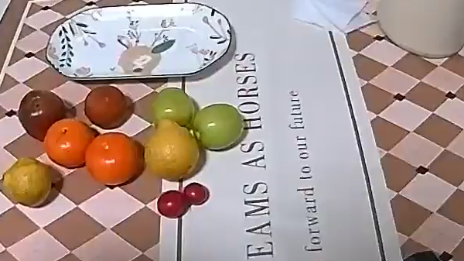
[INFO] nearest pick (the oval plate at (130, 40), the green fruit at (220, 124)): green fruit
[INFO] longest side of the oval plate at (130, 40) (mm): 279
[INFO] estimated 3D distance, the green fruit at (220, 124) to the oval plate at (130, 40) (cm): 24
